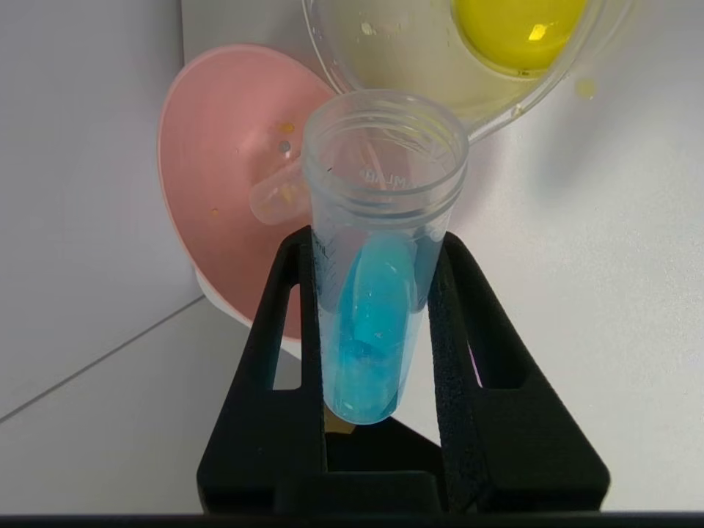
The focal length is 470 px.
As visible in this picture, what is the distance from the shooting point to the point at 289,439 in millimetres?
72

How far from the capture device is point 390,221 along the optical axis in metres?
0.097

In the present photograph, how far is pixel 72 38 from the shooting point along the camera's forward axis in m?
0.248

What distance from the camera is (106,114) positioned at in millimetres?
284

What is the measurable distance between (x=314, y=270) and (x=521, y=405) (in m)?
0.057

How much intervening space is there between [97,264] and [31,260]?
0.048 m

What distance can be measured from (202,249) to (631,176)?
224mm

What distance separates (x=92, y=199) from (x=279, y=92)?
14.9cm

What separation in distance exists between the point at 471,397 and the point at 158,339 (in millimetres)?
385

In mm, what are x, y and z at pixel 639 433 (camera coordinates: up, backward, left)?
(-91, -260, -154)

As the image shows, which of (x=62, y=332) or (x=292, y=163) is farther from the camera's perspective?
(x=62, y=332)

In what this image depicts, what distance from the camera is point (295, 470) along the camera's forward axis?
0.068m

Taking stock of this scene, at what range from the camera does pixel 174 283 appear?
40.1 cm

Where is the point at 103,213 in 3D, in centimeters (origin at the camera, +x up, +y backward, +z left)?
(3.4, -31.0, 16.8)

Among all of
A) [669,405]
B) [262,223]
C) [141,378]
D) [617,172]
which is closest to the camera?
[617,172]

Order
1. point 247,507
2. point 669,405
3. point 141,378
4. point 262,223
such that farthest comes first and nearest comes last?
point 141,378 > point 262,223 > point 669,405 > point 247,507

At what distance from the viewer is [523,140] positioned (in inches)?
9.01

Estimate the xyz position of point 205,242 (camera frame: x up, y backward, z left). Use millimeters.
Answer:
(13, -280, 88)

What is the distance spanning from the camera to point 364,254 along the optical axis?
0.104 m

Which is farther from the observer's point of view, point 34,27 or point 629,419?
point 629,419

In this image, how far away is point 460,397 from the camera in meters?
0.083

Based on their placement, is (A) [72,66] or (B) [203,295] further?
(B) [203,295]

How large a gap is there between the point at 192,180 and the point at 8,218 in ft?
0.345
